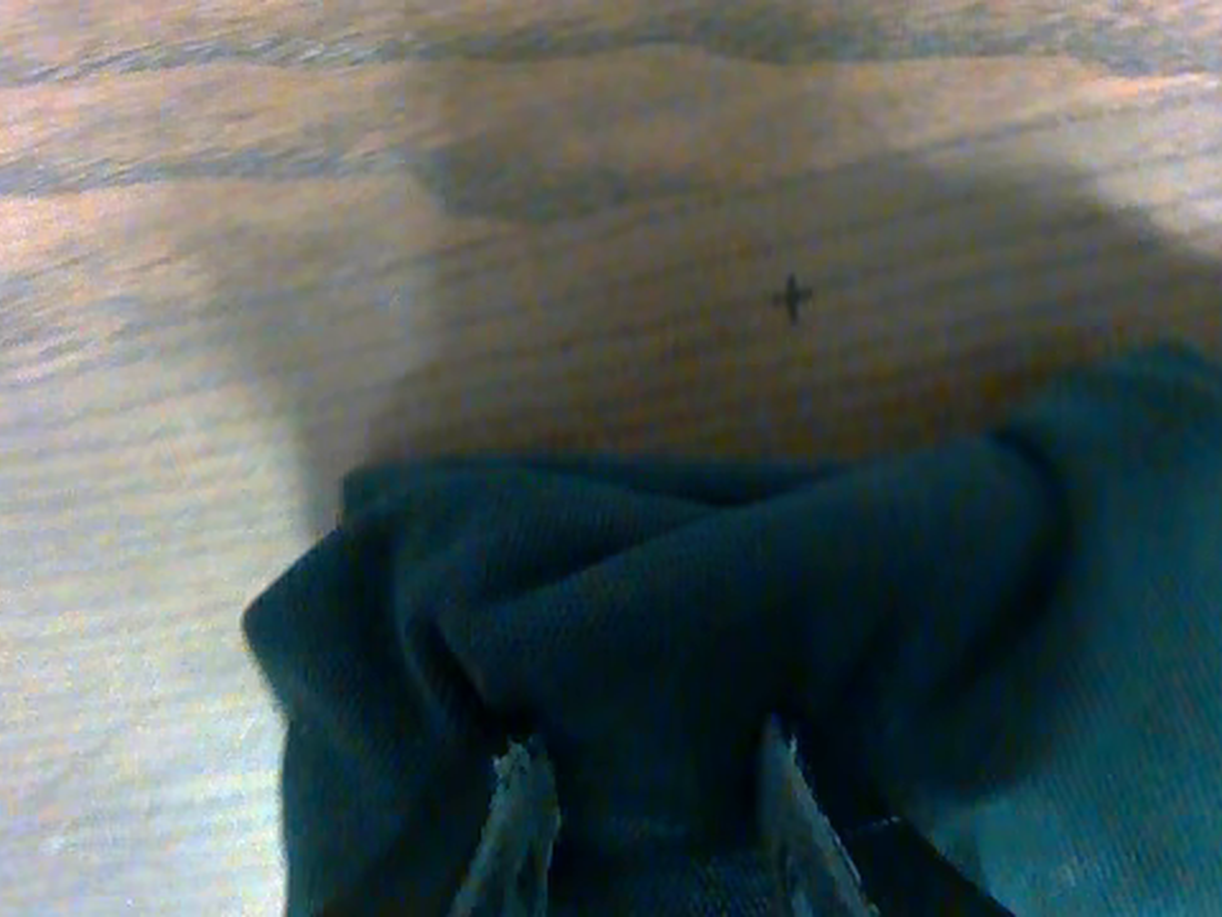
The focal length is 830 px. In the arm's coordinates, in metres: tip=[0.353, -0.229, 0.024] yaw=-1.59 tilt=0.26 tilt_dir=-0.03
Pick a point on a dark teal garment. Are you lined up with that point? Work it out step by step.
Dark teal garment: at (1093, 620)
Spot straight below the gripper: (648, 733)
Gap right in the picture ≈ 0.056 m
Gap up in the picture ≈ 0.013 m
Picture right, in the arm's axes = (cos(yaw), sin(yaw)) = (cos(-1.59), sin(-1.59)) = (-0.019, -1.000)
Picture up, in the arm's axes = (-sin(yaw), cos(yaw)) = (1.000, -0.019)
Move = gap right · picture right + gap up · picture up = 0.056 · (-0.019, -1.000) + 0.013 · (1.000, -0.019) = (0.012, -0.056) m
New position = tip + move = (0.353, -0.229) + (0.012, -0.056) = (0.365, -0.285) m
Length of the move = √(0.012² + (-0.056)²) = 0.057 m
Lined up (within 0.02 m)? 0.057 ≥ 0.02, so no
